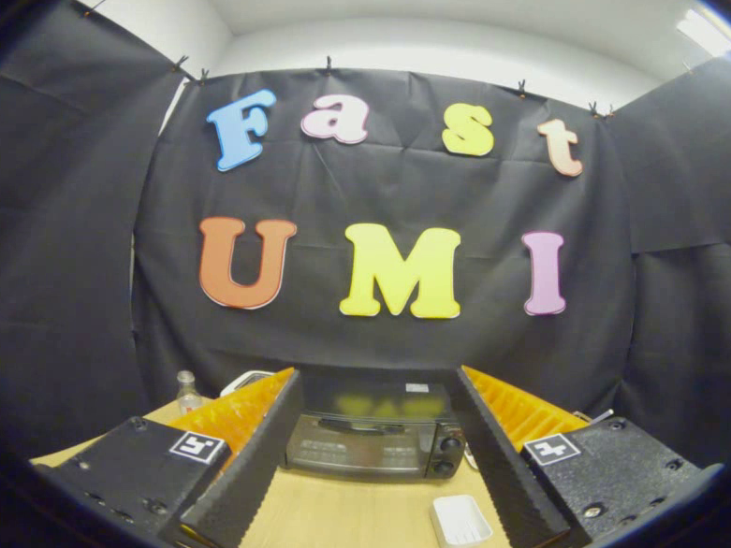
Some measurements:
Measured from the camera, point <541, 435> is 0.076 m away.
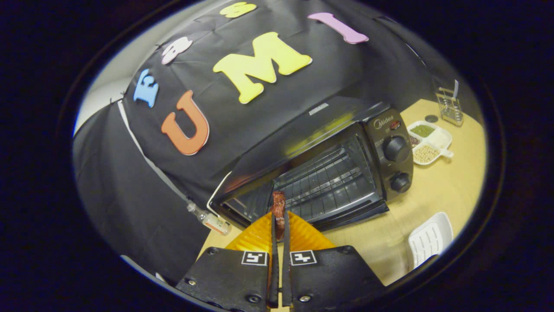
Measured from the camera, the toaster oven at <328, 173> is 0.320 m away.
